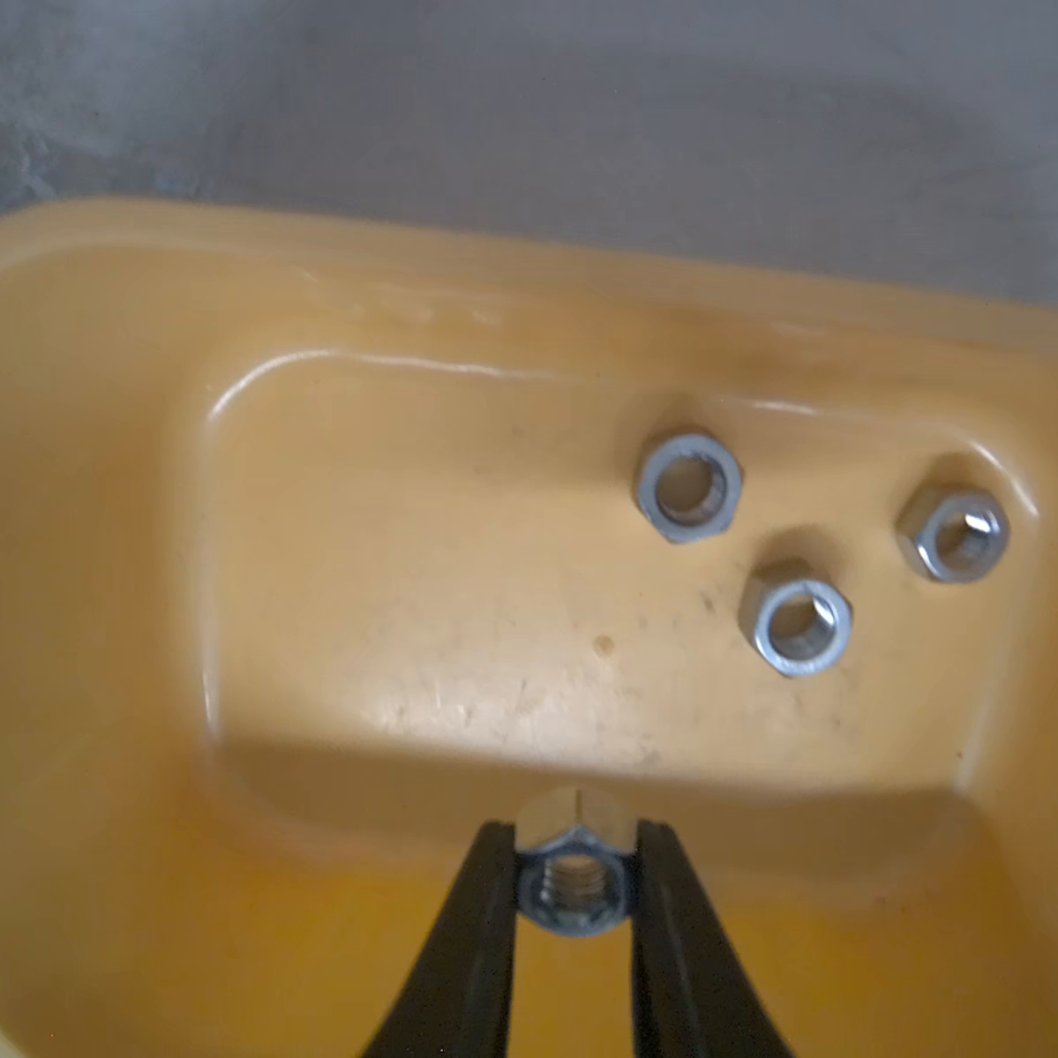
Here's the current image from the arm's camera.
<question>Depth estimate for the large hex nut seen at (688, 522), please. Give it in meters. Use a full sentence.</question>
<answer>The camera is separated from the large hex nut seen at (688, 522) by 0.148 m.</answer>
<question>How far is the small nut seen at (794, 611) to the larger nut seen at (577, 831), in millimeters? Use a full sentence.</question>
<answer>Measured in 3D, the distance from the small nut seen at (794, 611) to the larger nut seen at (577, 831) is 94 mm.</answer>
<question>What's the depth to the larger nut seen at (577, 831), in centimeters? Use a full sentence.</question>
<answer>Measured from the camera, the larger nut seen at (577, 831) is 8.6 cm away.</answer>
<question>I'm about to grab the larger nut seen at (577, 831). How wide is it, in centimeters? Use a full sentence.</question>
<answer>The larger nut seen at (577, 831) measures 1.5 cm across.</answer>
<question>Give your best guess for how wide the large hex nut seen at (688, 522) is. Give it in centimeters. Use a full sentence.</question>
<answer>Edge to edge, the large hex nut seen at (688, 522) spans 2.5 cm.</answer>
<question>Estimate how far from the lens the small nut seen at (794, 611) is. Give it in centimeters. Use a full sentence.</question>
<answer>The distance from the camera to the small nut seen at (794, 611) is 15.8 cm.</answer>
